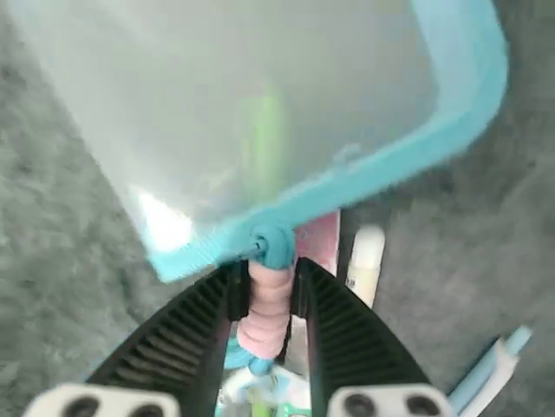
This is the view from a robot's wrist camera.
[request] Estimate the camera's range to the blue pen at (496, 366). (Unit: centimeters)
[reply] 16.1 cm
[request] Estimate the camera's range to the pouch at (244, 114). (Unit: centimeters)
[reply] 14.8 cm
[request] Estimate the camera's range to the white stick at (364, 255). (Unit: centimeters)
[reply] 14.4 cm
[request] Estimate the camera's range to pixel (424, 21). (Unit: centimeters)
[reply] 13.6 cm
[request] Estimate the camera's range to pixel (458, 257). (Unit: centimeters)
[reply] 15.8 cm
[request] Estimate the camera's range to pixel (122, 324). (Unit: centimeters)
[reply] 17.5 cm
